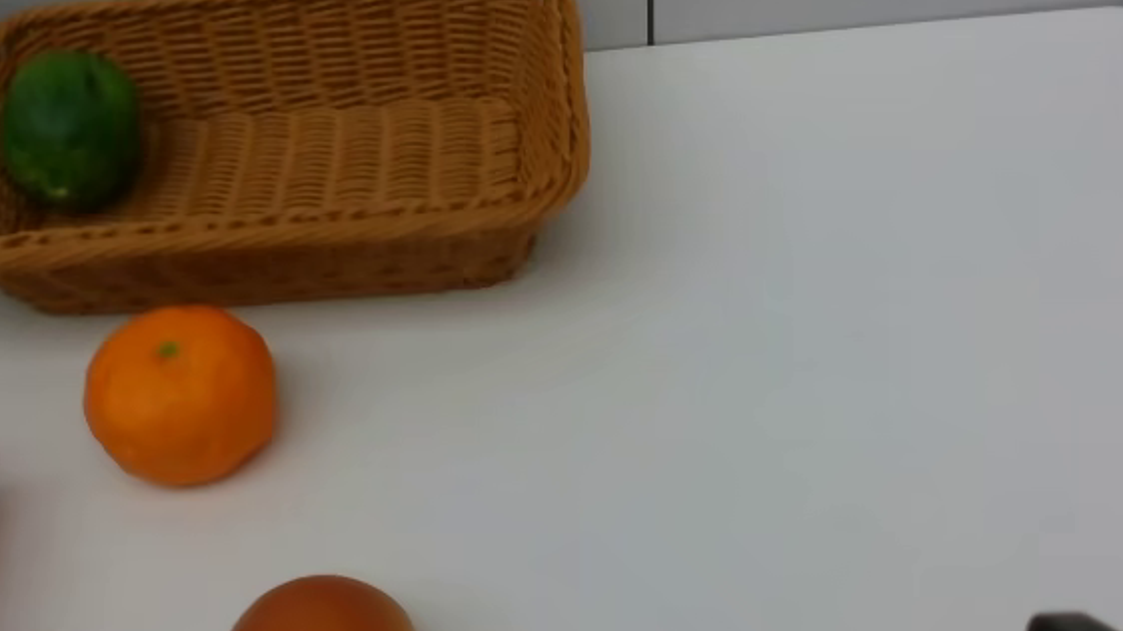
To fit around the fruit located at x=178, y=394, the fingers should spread 6.8 centimeters.
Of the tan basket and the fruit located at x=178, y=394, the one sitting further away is the tan basket.
